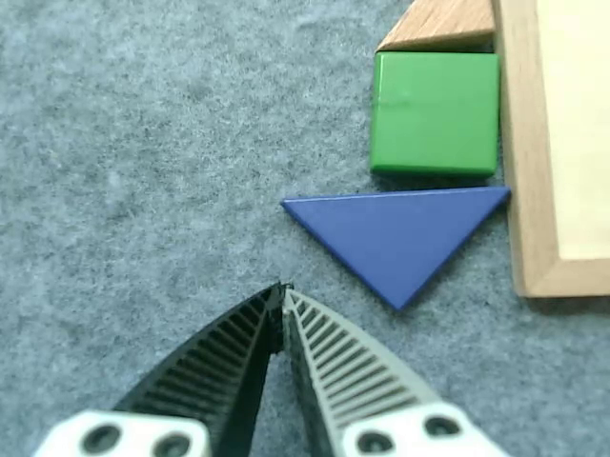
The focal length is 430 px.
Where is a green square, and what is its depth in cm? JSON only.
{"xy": [436, 111], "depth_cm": 11.7}
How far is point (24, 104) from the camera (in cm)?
13.6
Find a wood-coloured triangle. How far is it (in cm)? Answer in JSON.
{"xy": [448, 27], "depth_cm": 11.9}
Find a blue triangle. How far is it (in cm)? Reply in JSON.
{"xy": [400, 229], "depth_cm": 11.6}
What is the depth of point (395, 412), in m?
0.08
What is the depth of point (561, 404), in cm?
11.9
